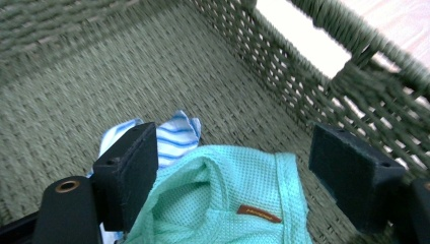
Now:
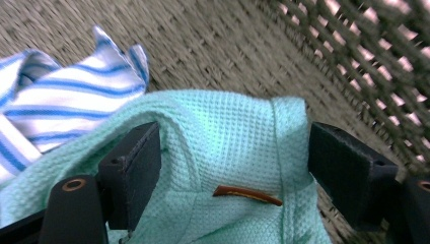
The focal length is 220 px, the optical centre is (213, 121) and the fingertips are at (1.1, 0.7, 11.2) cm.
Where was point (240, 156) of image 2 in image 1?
[255, 187]
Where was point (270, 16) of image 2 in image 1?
[276, 101]
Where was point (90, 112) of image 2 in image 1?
[167, 155]
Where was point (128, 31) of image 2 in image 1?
[186, 106]
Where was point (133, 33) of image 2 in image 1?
[189, 108]
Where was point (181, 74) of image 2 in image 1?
[217, 135]
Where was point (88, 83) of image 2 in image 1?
[165, 138]
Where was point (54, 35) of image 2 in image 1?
[141, 107]
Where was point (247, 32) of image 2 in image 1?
[261, 110]
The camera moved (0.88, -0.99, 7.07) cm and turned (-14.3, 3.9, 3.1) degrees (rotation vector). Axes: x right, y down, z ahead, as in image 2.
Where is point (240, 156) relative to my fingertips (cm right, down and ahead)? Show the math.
Same point in image 1: (255, 187)
Lens distortion: small
Corrected for the turn = (255, 187) rotated by (14.3, -3.9, -3.1) degrees = (240, 128)
Parallax in y = 128 − 156 = -28 px
Pixels from centre = 128 − 121 = 7 px
Depth = (focal length × move down − pixels from centre × move ahead) ÷ parallax = (220 × (-0.99) − 7 × 7.07) ÷ (-28) = (-217.8 − 49.49) ÷ (-28) = -267.29 ÷ (-28) = 9.5 cm
Right of the camera = (x − centre x) × depth ÷ focal length = (240 − 213) × 9.5 ÷ 220 = 1.2 cm
Down from the camera = (y − centre y) × depth ÷ focal length = (156 − 121) × 9.5 ÷ 220 = 1.5 cm
From the fingertips = (right, down, depth) − fingertips = (1.2, 1.5, 9.5) − (1.1, 0.7, 11.2) = (0.1, 0.8, -1.7) cm
Would closing now pinch that exact spot? yes
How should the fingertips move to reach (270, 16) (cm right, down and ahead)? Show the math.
Same point in image 1: (276, 101)
Lens distortion: small
Corrected for the turn = (276, 101) rotated by (14.3, -3.9, -3.1) degrees = (260, 41)
Parallax in y = 41 − 16 = 25 px
Pixels from centre = 41 − 121 = -80 px
Depth = (focal length × move down − pixels from centre × move ahead) ÷ parallax = (220 × (-0.99) − (-80) × 7.07) ÷ 25 = (-217.8 − (-565.6)) ÷ 25 = 347.8 ÷ 25 = 13.9 cm
Right of the camera = (x − centre x) × depth ÷ focal length = (270 − 213) × 13.9 ÷ 220 = 3.6 cm
Down from the camera = (y − centre y) × depth ÷ focal length = (16 − 121) × 13.9 ÷ 220 = -6.6 cm
From the fingertips = (right, down, depth) − fingertips = (3.6, -6.6, 13.9) − (1.1, 0.7, 11.2) = (2.5, -7.3, 2.7) cm
Would closing now pinch that exact spot? no
